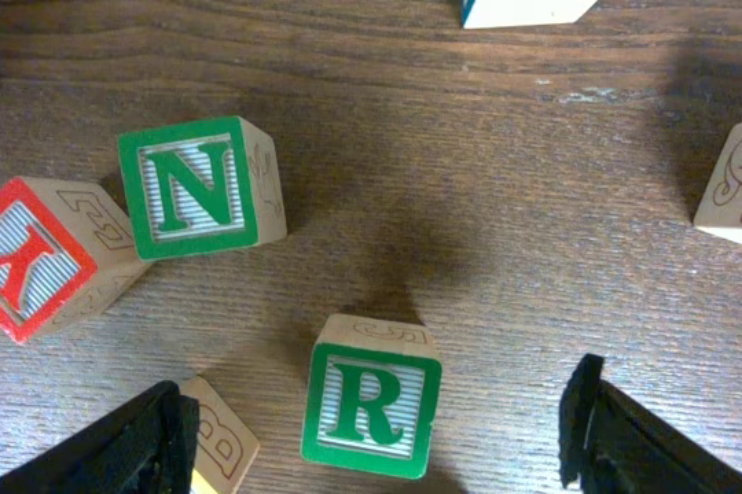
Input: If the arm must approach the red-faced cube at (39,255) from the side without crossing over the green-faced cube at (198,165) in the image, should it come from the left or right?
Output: left
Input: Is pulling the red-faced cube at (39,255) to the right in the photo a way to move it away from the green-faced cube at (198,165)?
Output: no
